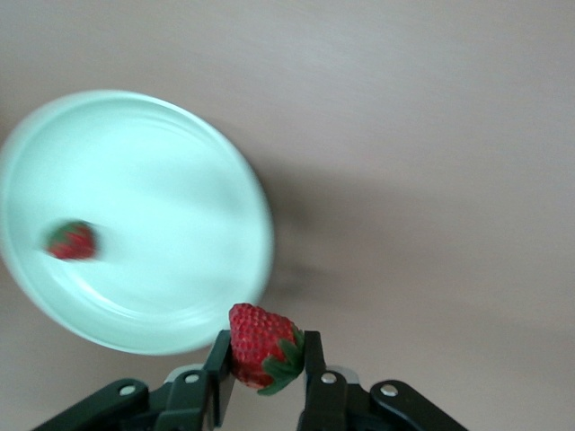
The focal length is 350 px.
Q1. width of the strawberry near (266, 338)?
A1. 2.8 centimeters

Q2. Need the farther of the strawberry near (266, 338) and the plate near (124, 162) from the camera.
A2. The plate

